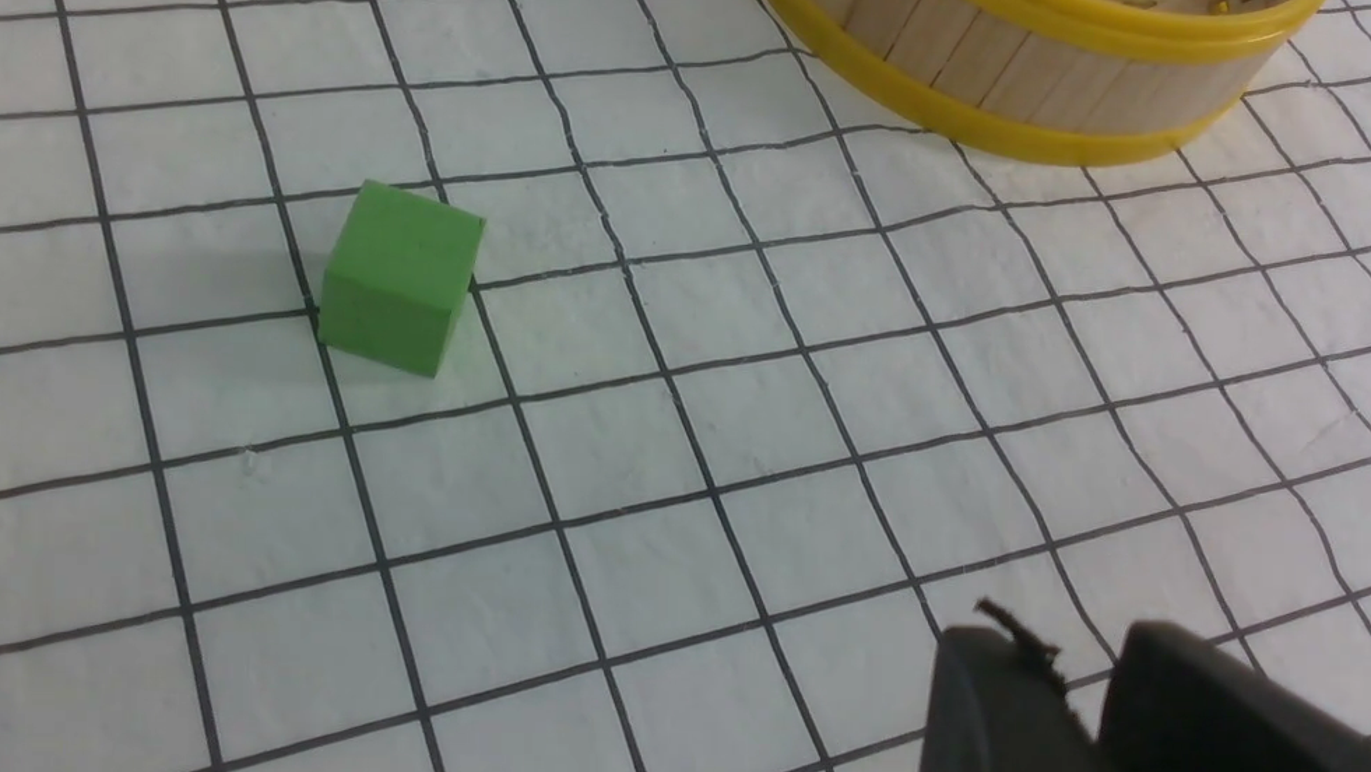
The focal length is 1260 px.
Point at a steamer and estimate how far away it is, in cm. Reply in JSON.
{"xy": [1015, 63], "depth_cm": 43.1}
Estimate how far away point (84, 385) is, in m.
0.339
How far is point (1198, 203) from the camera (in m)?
0.502
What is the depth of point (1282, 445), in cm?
43.9
